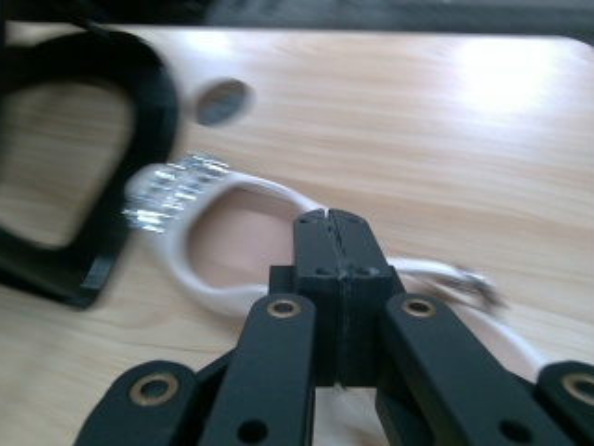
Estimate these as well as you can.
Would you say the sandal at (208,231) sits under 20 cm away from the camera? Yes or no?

no

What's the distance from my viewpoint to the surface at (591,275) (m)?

approximately 0.195 m

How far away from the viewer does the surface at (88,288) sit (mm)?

approximately 235 mm

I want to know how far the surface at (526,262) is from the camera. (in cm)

approximately 20.5 cm

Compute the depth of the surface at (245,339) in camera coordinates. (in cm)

approximately 6.5 cm

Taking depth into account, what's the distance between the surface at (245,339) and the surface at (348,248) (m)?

approximately 0.039 m

